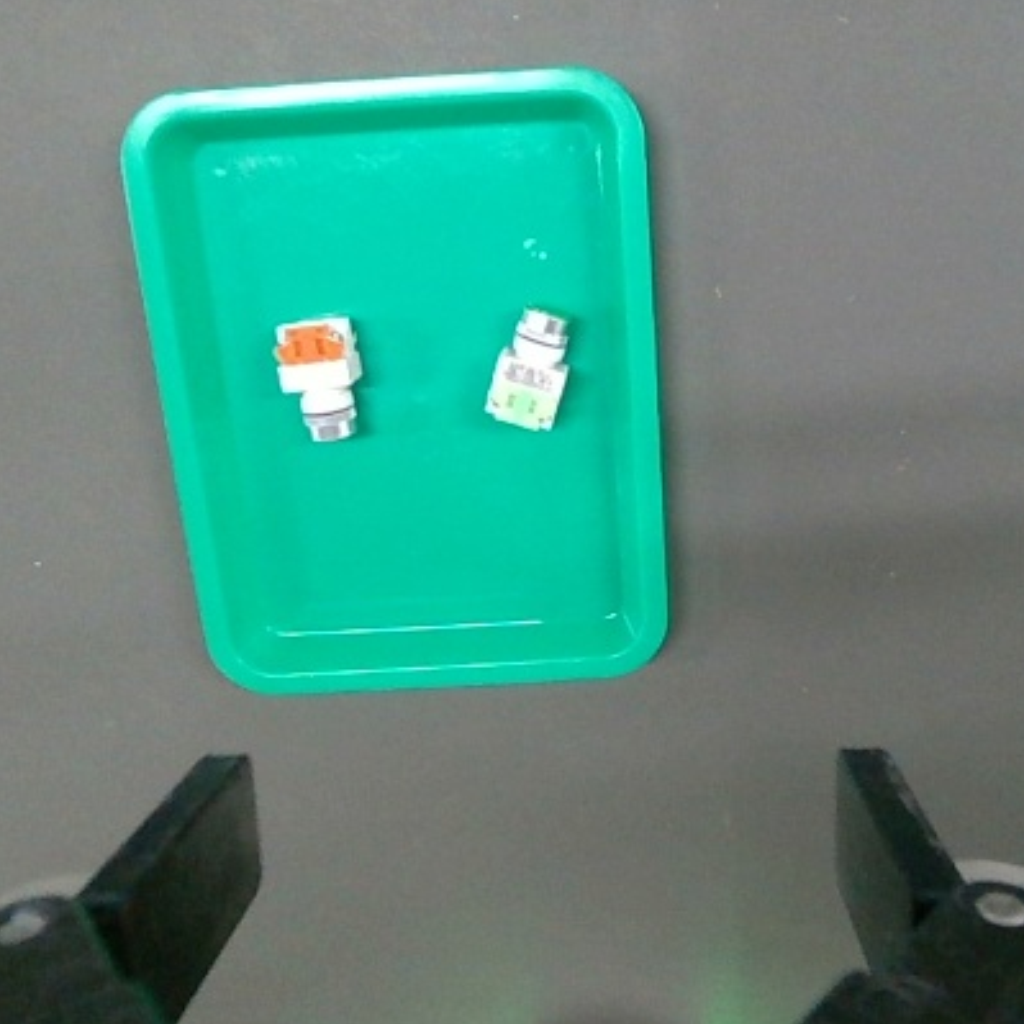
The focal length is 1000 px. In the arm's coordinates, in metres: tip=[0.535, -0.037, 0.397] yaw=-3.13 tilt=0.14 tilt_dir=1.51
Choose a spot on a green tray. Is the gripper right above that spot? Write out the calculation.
Green tray: at (447, 547)
Where the gripper would land: (601, 392)
Offset right in the image ≈ -0.092 m
Offset up in the image ≈ -0.091 m
Image right, in the arm's axes = (cos(yaw), sin(yaw)) = (cos(-3.13), sin(-3.13)) = (-1.000, -0.012)
Image up, in the arm's axes = (-sin(yaw), cos(yaw)) = (0.012, -1.000)
Move = offset right * image right + offset up * image up = -0.092 * (-1.000, -0.012) + (-0.091) * (0.012, -1.000) = (0.091, 0.092) m
New position = tip + move = (0.535, -0.037) + (0.091, 0.092) = (0.626, 0.055) m
Length of the move = sqrt(0.091^2 + 0.092^2) = 0.129 m
Lined up (within 0.02 m)? 0.129 >= 0.02, so no
